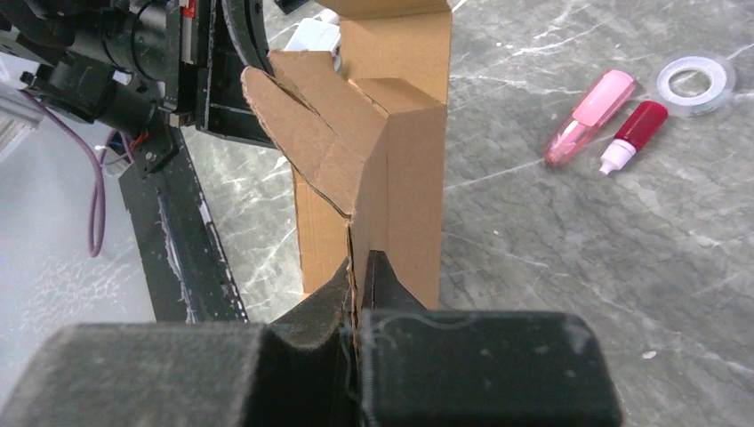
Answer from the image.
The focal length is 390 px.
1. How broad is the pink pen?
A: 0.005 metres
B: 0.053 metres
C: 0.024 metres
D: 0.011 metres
C
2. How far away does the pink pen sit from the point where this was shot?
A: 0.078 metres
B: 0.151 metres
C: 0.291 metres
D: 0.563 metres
C
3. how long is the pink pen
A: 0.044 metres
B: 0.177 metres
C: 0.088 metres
C
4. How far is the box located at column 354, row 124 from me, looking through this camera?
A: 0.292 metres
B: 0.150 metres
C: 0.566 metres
B
